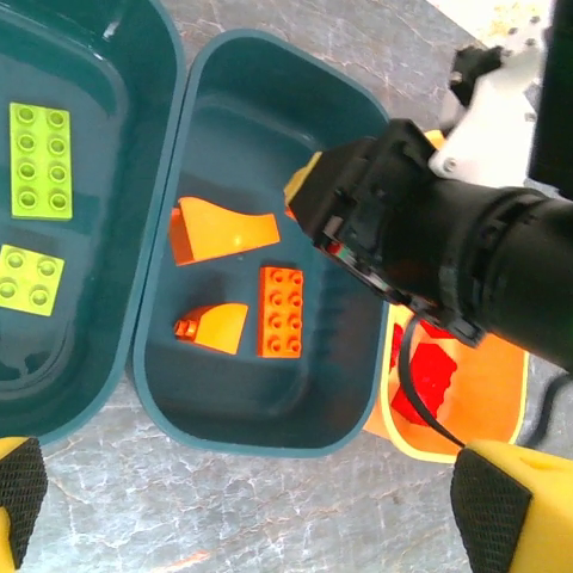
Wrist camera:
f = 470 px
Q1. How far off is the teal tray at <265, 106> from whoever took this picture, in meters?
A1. 0.340 metres

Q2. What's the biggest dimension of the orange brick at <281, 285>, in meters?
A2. 0.063 metres

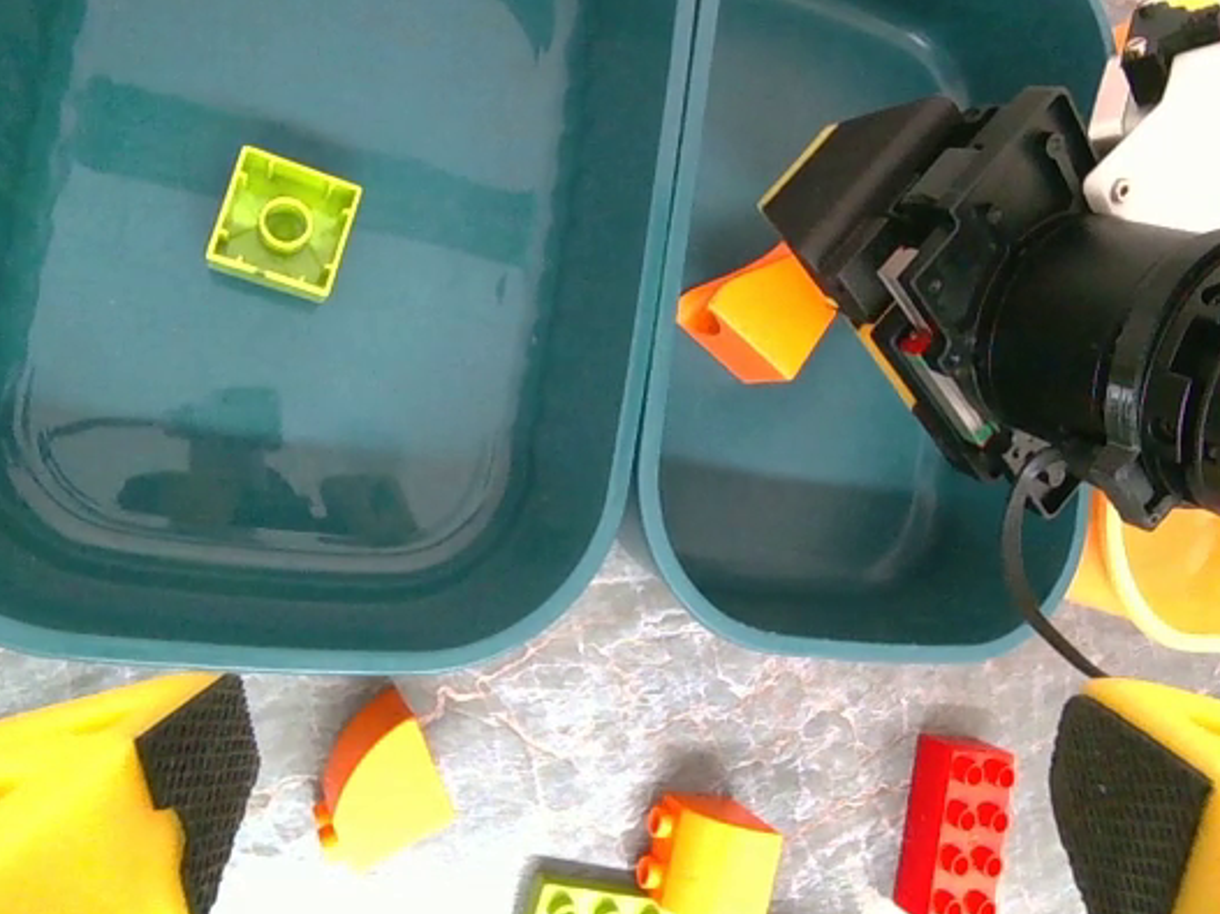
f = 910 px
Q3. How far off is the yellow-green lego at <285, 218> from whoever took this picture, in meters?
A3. 0.249 metres

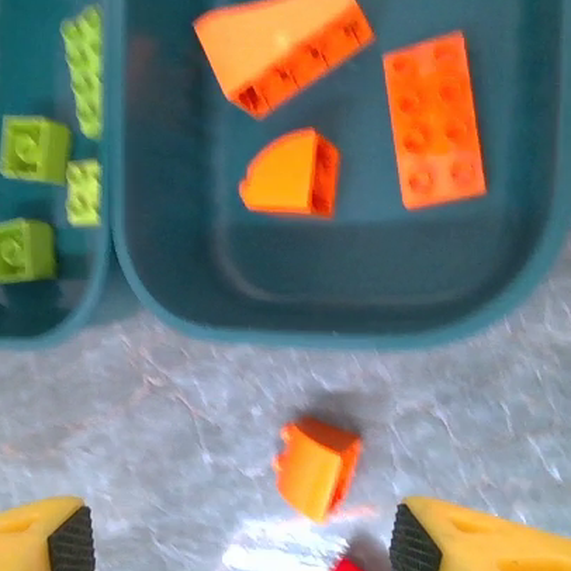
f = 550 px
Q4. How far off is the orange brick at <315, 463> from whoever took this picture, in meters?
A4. 0.229 metres

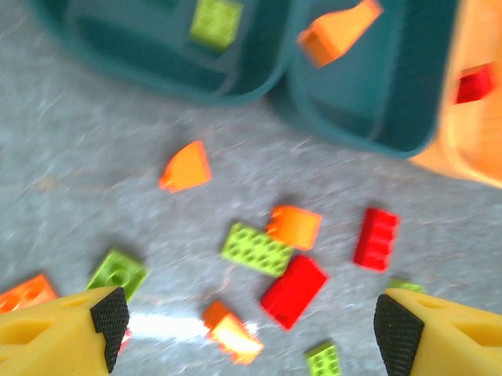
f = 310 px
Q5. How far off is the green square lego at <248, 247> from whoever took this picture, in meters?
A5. 0.275 metres

